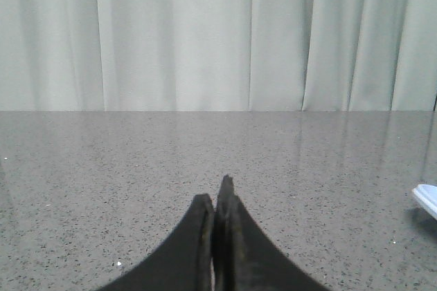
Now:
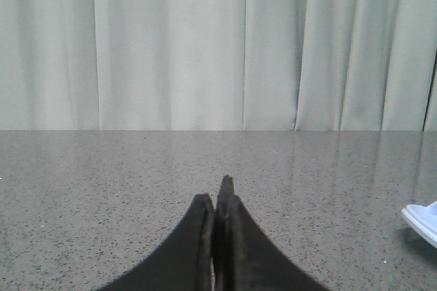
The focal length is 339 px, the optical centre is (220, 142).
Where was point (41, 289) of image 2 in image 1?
[47, 267]
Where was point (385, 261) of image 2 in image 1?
[394, 242]
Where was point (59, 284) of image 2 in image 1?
[65, 262]
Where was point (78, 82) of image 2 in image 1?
[82, 62]
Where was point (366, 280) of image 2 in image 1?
[375, 261]
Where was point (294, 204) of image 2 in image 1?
[301, 185]
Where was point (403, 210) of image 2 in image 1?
[414, 190]
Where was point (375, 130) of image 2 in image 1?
[385, 110]
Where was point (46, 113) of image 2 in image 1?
[51, 93]
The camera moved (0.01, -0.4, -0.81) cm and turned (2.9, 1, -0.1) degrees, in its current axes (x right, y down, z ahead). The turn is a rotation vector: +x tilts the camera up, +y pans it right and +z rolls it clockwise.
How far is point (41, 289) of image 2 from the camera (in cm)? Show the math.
Match in image 1: (47, 267)
Lens distortion: small
With the camera's turn undone = (47, 267) rotated by (-2.9, -1, 0.1) degrees = (36, 288)
Disparity in x = 36 - 41 = -5 px, too small to triangulate
Estimated depth ≈ 25.8 cm
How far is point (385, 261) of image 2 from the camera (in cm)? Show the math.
Match in image 1: (394, 242)
Lens distortion: small
With the camera's turn undone = (394, 242) rotated by (-2.9, -1, 0.1) degrees = (389, 260)
Disparity in x = 389 - 385 = 4 px, too small to triangulate
Estimated depth ≈ 29.5 cm
